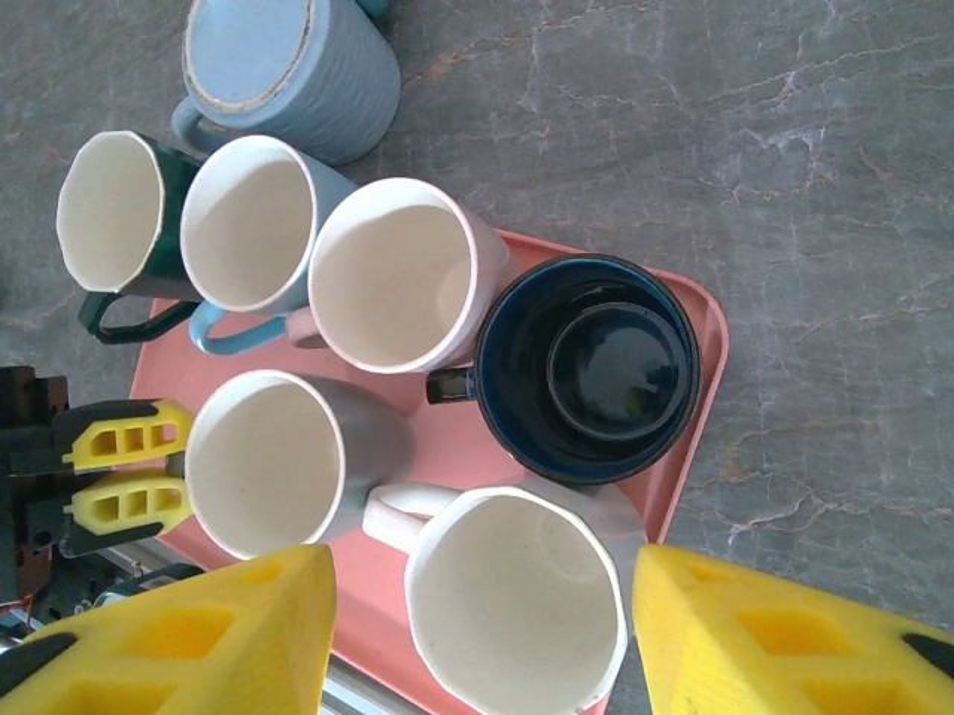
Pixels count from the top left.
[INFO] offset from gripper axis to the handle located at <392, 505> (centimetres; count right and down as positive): -3.9, 9.4
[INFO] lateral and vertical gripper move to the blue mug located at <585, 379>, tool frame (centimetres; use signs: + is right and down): 5.3, 7.3
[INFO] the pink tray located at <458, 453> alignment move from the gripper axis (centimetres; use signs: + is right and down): -1.5, 12.8
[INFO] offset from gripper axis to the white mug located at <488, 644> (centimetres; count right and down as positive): 0.2, 13.1
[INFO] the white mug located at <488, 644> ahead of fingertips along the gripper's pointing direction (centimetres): 8.7
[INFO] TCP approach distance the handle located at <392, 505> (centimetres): 12.5
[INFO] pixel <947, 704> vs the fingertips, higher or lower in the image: lower
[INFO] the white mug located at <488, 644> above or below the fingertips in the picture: below
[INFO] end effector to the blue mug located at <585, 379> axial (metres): 0.199
